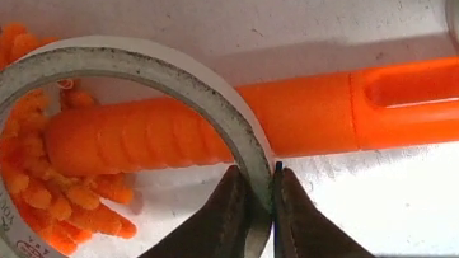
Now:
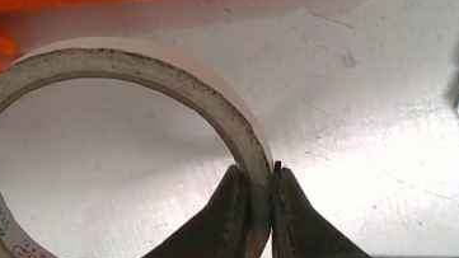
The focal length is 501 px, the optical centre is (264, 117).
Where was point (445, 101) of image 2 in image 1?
out of view
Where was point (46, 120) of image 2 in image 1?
out of view
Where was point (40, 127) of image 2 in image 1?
out of view
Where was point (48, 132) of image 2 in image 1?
out of view
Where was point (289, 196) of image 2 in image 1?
on the gripper
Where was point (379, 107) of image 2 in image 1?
out of view
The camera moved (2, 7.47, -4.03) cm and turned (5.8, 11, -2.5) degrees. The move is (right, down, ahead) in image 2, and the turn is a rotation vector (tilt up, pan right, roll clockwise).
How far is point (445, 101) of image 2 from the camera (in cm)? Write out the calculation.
In image 1: out of view, so can't triangulate
Estimated depth ~ 21.2 cm
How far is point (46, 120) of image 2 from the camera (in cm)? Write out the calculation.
In image 1: out of view, so can't triangulate
Estimated depth ~ 22.7 cm
